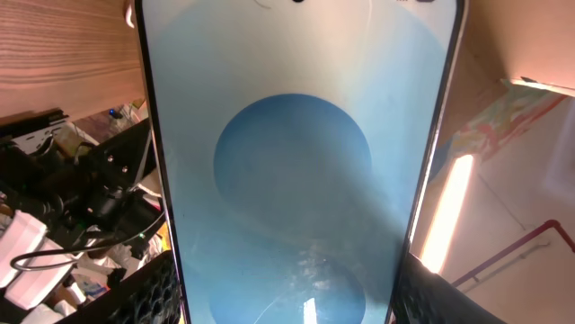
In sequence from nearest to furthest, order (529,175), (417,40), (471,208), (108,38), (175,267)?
(417,40) < (175,267) < (108,38) < (529,175) < (471,208)

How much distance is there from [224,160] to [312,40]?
0.118 feet

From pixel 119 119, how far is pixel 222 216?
2.535 meters

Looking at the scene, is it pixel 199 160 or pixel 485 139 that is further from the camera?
pixel 485 139

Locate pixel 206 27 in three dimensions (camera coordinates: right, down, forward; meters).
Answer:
(-0.018, -0.030, 0.063)

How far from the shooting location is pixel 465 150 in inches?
97.15

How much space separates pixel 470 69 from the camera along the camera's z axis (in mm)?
830

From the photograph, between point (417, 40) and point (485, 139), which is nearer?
point (417, 40)

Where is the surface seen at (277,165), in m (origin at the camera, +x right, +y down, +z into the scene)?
(-0.003, 0.001, 0.075)

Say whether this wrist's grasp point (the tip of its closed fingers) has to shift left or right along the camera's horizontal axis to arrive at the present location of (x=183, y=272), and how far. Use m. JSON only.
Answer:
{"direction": "left", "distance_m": 0.030}

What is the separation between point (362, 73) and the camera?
0.066 meters

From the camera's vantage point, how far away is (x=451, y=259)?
7.858 feet

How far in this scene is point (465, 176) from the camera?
2432mm

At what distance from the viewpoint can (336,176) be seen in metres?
0.077

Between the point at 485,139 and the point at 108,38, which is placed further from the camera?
the point at 485,139

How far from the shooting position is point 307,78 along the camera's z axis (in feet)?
0.220

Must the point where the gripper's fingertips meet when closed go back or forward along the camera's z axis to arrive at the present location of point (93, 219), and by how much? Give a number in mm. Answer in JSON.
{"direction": "forward", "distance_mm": 338}

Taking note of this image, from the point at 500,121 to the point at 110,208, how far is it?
2802mm

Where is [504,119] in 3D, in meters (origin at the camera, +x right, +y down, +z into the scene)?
(1.753, -0.352, 2.336)

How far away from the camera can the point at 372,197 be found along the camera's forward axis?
3.10 inches

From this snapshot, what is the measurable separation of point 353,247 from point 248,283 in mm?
33

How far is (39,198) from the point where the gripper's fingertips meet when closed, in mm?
481

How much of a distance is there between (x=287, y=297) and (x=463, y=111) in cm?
97.4

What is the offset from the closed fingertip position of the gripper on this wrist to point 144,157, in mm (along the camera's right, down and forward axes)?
(-175, -41, 258)

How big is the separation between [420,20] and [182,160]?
65 millimetres

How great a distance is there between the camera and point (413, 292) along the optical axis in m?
0.078

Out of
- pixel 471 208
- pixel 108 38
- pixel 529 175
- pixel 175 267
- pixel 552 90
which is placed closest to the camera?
pixel 175 267
